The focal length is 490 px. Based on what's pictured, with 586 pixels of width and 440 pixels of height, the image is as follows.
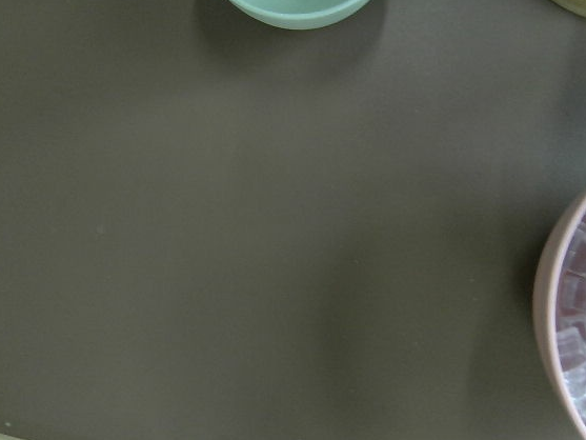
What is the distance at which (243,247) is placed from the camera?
1.115 feet

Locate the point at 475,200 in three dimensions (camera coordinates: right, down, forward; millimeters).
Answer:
(121, -13, 321)

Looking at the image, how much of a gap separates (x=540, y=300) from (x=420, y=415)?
0.405ft

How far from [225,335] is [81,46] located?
0.235m

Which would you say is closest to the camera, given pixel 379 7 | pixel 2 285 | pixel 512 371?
pixel 512 371

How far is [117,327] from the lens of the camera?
1.143 feet

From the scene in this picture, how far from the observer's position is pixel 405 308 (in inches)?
12.73

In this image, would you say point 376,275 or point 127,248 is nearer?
point 376,275

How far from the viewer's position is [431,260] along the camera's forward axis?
32.3cm

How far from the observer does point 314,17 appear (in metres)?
0.286

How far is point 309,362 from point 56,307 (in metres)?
0.186

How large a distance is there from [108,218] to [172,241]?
50mm

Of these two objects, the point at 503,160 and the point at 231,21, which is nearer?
the point at 503,160

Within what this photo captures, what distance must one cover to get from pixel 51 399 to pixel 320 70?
302 mm

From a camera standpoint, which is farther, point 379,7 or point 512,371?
point 379,7

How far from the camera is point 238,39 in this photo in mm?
347

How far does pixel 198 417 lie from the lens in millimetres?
338

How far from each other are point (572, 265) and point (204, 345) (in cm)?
24.3

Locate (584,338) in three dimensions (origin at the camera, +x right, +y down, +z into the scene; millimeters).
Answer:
(163, 66, 266)

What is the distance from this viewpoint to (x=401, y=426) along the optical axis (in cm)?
32.0

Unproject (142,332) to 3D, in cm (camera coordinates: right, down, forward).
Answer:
(-10.6, 7.9, 34.6)

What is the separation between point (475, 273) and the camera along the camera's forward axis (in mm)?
319

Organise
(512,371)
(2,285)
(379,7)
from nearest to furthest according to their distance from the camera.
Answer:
(512,371)
(379,7)
(2,285)
